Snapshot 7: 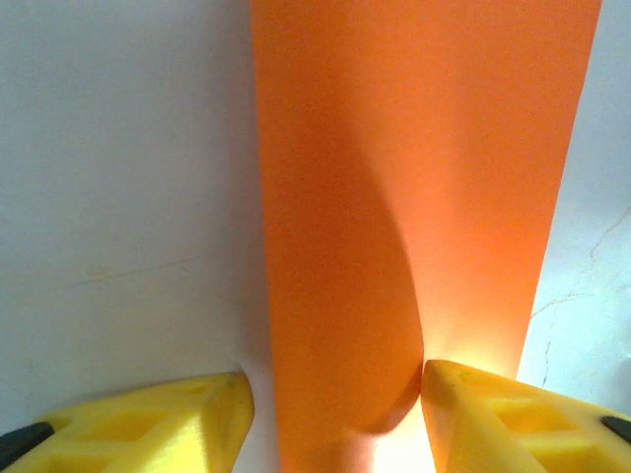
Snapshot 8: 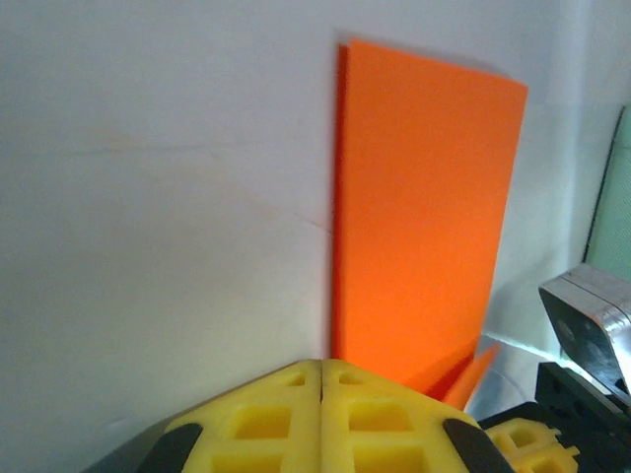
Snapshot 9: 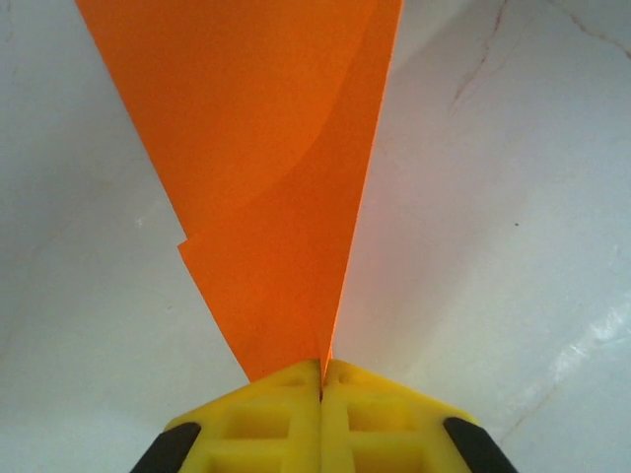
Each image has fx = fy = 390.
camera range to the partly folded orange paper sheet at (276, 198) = 10.9 centimeters
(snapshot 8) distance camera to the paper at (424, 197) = 11.6 centimeters
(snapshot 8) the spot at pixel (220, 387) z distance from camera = 7.6 centimeters
